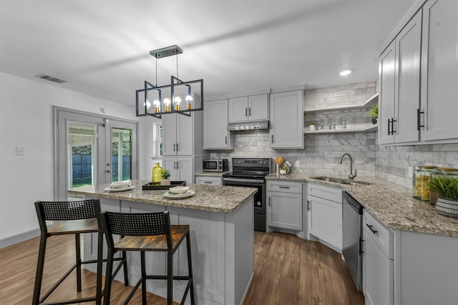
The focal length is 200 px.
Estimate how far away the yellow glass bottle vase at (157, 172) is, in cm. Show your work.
Opposite edges: (158, 162), (155, 183)
Physical span ≈ 23.3 cm
Span in the image = √((158 - 155)² + (183 - 162)²) = 21 px
Depth = focal length × physical span / span in the image = 200 × 23.3 / 21 = 221.9 cm
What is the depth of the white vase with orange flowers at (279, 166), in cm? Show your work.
Opposite edges: (276, 156), (278, 176)
Physical span ≈ 35.4 cm
Span in the image = √((278 - 276)² + (176 - 156)²) = 20 px
Depth = focal length × physical span / span in the image = 200 × 35.4 / 20 = 354.0 cm
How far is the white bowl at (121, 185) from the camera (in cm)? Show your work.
Opposite edges: (109, 186), (130, 184)
Physical span ≈ 21.5 cm
Span in the image = √((130 - 109)² + (186 - 184)²) = 21 px
Depth = focal length × physical span / span in the image = 200 × 21.5 / 21 = 204.8 cm
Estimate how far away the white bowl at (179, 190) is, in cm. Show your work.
Opposite edges: (168, 190), (188, 190)
Physical span ≈ 17.3 cm
Span in the image = 188 - 168 = 20 px
Depth = focal length × physical span / span in the image = 200 × 17.3 / 20 = 173.0 cm
